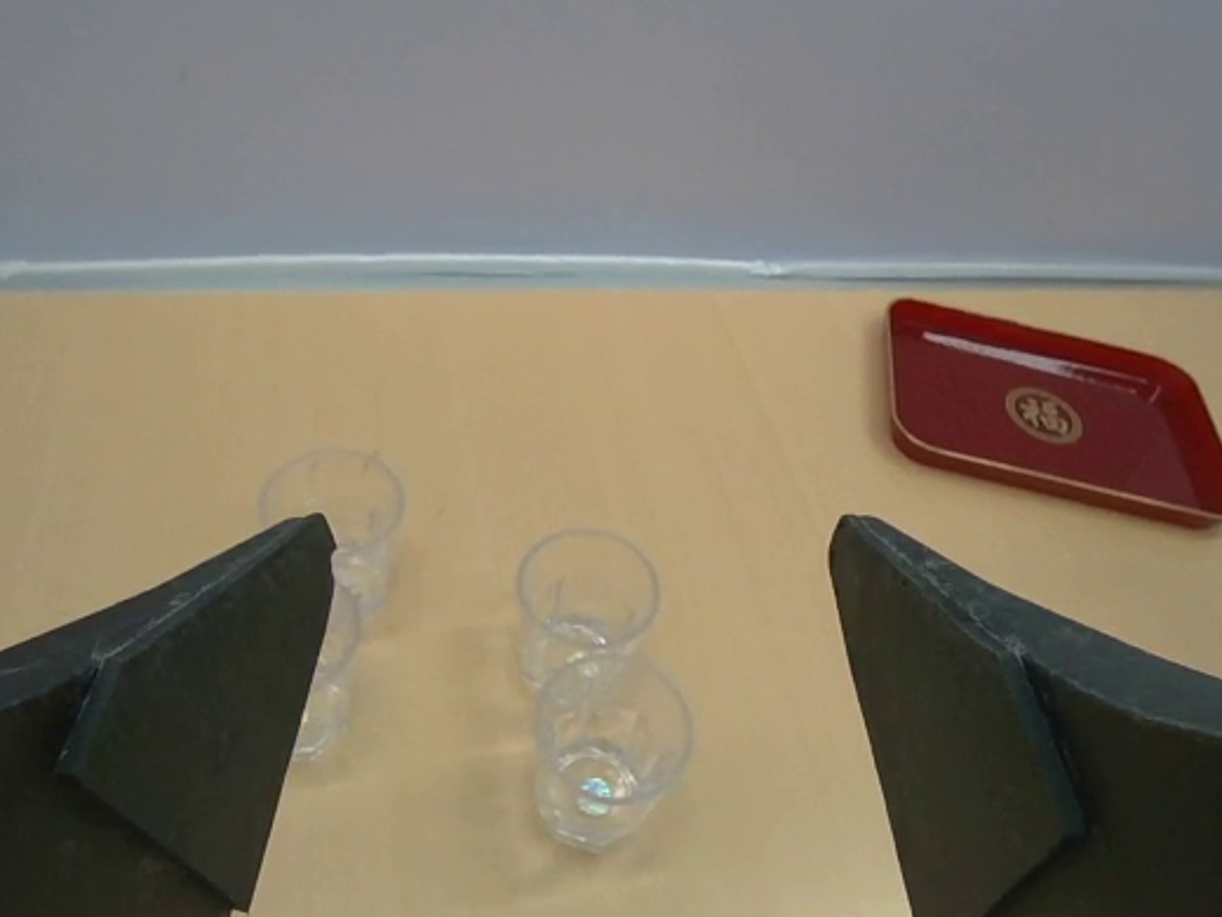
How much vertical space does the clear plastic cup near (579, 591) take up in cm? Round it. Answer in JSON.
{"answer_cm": 4}
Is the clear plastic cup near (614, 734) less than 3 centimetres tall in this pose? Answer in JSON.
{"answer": true}
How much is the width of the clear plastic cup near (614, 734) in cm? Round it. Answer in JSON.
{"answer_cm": 7}
